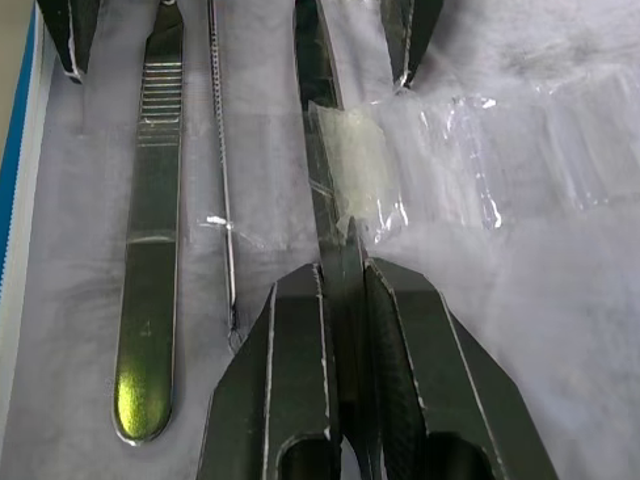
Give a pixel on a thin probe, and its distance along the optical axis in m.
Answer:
(223,172), 0.110 m

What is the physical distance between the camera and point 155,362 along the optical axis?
9.3 centimetres

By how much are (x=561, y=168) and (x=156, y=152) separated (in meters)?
0.091

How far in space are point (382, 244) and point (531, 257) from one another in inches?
1.29

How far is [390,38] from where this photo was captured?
12.3 cm

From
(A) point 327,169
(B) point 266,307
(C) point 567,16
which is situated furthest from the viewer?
(C) point 567,16

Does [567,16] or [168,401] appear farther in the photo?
[567,16]

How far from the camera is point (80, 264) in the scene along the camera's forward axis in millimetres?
97

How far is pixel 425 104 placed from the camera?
12.1cm

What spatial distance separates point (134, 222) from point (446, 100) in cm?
7.5

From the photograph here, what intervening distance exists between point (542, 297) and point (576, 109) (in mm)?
50

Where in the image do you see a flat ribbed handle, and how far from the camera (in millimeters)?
(151, 226), 103 millimeters

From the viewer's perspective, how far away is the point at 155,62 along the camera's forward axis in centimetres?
11.7

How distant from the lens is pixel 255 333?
80 millimetres

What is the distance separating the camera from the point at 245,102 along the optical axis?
4.61 inches

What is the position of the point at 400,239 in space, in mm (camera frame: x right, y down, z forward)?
(17, 0, 108)

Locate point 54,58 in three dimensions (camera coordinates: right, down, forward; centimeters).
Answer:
(-6.4, -4.3, 12.0)

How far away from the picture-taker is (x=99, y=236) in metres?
0.100

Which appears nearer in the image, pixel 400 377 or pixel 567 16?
pixel 400 377
